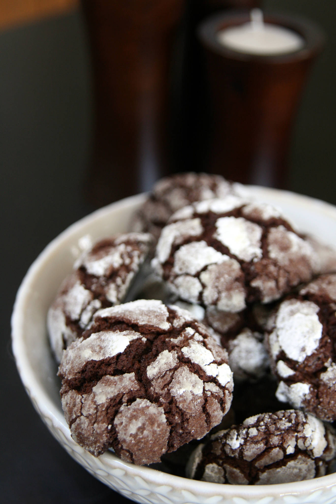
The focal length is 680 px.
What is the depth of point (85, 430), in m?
0.199
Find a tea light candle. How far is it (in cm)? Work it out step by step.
Location: (260, 38)
Opposite edges: (217, 34), (304, 42)
Span in pixels = sqrt((304 - 217)^2 + (42 - 34)^2) = 87 px
Physical span ≈ 3.9 cm
Distance from the camera = focal length * physical span / span in pixels = 680 * 3.9 / 87 = 30.5 cm
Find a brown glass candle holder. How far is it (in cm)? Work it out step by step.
Location: (255, 100)
Opposite edges: (246, 183), (266, 15)
Span in pixels = sqrt((266 - 246)^2 + (183 - 15)^2) = 169 px
Physical span ≈ 7.6 cm
Distance from the camera = focal length * physical span / span in pixels = 680 * 7.6 / 169 = 30.6 cm
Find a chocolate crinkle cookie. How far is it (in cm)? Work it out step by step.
Location: (143, 381)
Opposite edges: (63, 404), (226, 359)
Span in pixels = sqrt((226 - 63)^2 + (404 - 359)^2) = 169 px
Physical span ≈ 5.0 cm
Distance from the camera = focal length * physical span / span in pixels = 680 * 5.0 / 169 = 20.1 cm
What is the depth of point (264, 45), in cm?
30.4
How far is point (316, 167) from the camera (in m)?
0.368
